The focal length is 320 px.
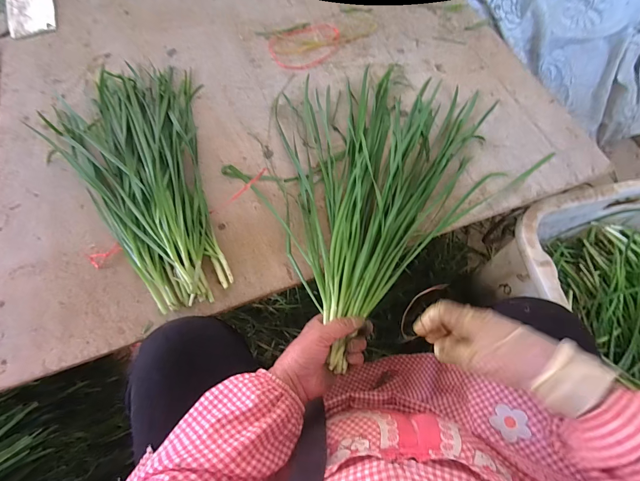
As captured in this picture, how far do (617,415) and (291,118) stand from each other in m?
0.53

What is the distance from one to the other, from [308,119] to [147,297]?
1.204 ft

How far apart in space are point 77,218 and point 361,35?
1.944 feet

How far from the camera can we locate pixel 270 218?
474 millimetres

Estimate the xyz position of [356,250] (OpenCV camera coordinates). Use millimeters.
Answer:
(47, 13, 414)

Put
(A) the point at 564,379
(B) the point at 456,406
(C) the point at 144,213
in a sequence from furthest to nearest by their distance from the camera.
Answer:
1. (C) the point at 144,213
2. (B) the point at 456,406
3. (A) the point at 564,379

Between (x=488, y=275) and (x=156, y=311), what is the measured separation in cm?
58.0

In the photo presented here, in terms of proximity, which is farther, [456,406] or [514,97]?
[514,97]

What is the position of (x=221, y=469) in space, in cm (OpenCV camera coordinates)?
(-8.3, 19.1, 26.7)

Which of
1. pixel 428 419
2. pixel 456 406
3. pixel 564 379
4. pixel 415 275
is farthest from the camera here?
pixel 415 275

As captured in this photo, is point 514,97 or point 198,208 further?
point 514,97

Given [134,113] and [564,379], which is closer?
[564,379]

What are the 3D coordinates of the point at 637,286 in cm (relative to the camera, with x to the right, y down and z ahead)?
(53.6, 7.7, 54.1)

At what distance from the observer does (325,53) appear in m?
0.61

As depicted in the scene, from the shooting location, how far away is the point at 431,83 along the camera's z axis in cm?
56.2

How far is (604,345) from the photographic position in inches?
20.62

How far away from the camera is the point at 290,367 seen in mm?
344

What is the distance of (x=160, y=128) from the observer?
0.51 meters

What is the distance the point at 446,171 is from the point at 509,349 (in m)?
0.29

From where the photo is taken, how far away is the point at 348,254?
1.343ft

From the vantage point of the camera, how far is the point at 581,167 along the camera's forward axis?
1.599 feet

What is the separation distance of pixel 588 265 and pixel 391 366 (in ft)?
1.36

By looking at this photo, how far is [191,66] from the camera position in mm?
599
